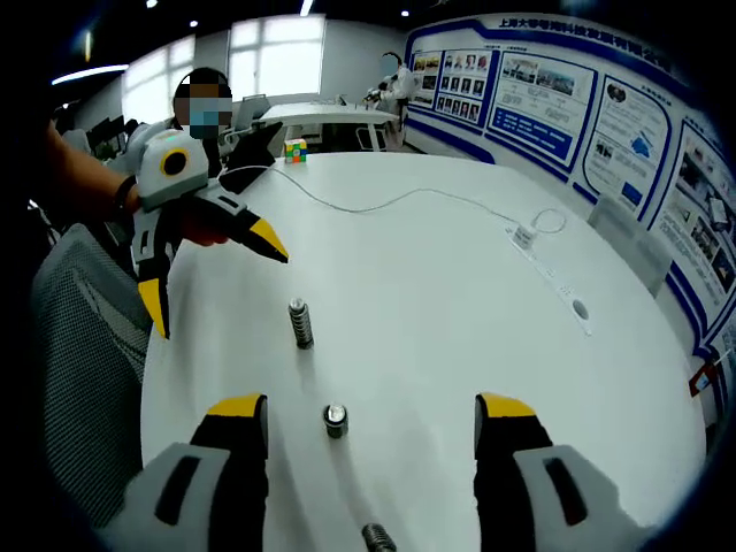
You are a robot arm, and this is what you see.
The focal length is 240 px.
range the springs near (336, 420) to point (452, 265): 26.2 cm
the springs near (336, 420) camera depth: 12.2 cm
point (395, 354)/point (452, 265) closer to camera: Point (395, 354)
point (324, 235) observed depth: 34.2 cm
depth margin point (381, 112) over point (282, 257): 172.8 cm
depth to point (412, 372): 20.8 cm
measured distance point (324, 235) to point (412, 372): 22.7 cm
